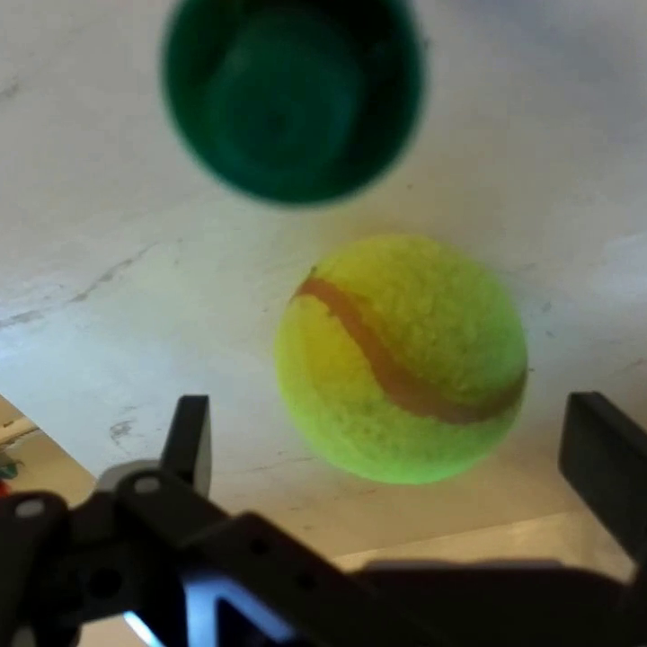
Any idea how wide the tennis ball is in millimetres? Return JSON.
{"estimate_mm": 57}
